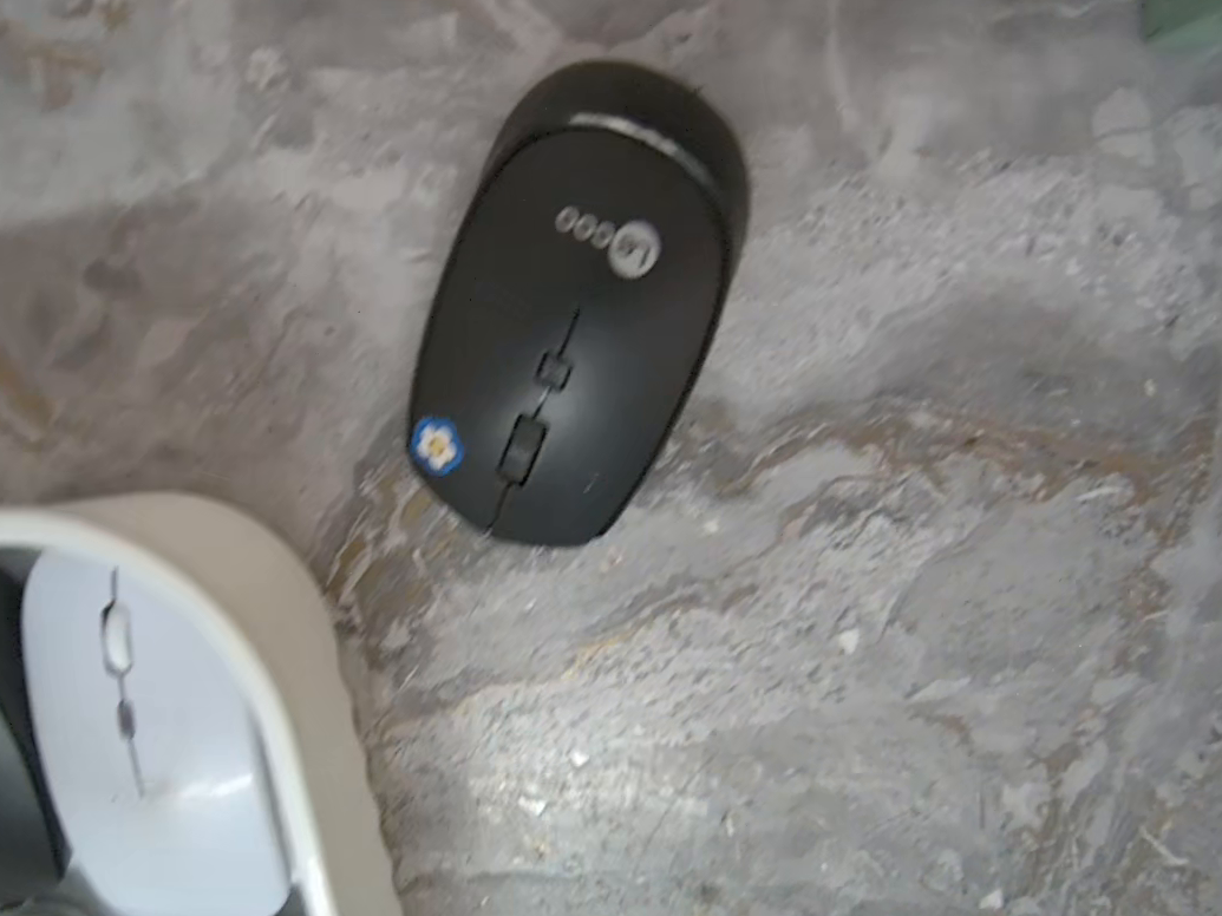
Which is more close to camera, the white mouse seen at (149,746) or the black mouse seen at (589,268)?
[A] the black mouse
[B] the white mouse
[A]
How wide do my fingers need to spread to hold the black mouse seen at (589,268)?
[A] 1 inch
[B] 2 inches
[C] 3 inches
[B]
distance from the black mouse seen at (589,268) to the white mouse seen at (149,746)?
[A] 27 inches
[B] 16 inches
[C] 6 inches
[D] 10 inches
[C]
